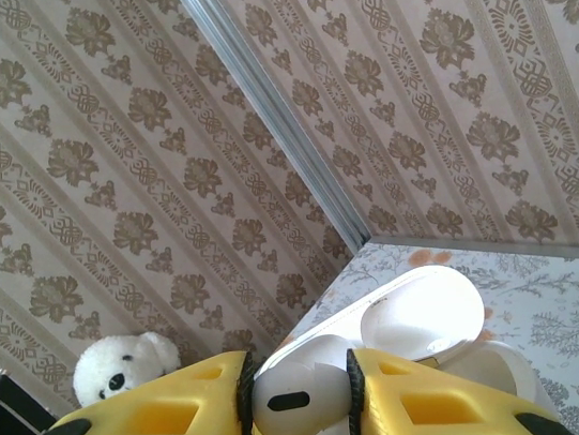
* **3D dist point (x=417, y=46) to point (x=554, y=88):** 0.16 metres
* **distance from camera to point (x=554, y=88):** 0.42 metres
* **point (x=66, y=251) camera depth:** 0.60 metres
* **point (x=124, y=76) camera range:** 0.64 metres
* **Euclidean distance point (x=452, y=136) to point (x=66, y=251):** 0.56 metres
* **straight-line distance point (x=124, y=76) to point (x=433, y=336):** 0.66 metres
